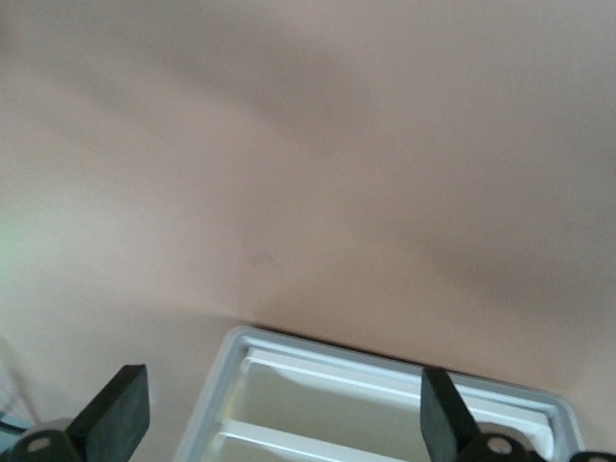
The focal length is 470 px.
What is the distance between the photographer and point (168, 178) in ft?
1.076

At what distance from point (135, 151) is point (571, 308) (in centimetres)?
32.2

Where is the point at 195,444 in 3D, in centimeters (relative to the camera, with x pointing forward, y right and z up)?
(32.2, -7.7, -14.6)

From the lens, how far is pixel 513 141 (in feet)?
0.842

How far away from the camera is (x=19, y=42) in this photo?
0.286m

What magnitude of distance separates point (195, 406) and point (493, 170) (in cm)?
41.2

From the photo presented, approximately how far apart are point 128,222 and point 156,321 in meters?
0.118

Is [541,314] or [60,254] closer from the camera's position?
[541,314]

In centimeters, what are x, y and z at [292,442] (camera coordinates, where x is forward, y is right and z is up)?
(34.0, -1.1, -15.3)

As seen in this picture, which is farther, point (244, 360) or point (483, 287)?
point (244, 360)

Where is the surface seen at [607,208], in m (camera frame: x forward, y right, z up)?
(0.270, 0.177, 0.013)

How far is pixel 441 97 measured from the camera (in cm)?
25.0

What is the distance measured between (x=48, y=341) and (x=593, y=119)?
53.7cm

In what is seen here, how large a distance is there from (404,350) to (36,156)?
32.4 centimetres

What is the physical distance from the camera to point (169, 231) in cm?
36.0

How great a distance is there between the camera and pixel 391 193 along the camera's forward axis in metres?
0.295

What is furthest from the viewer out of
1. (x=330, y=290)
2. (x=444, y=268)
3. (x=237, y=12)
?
(x=330, y=290)

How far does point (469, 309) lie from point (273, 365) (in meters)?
0.166

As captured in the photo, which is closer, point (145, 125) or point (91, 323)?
point (145, 125)

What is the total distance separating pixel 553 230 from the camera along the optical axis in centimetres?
28.6

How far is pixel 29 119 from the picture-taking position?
32.1 centimetres

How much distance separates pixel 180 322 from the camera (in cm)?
43.1

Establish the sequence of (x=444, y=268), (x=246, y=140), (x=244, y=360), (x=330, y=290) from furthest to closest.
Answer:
(x=244, y=360) > (x=330, y=290) > (x=444, y=268) > (x=246, y=140)
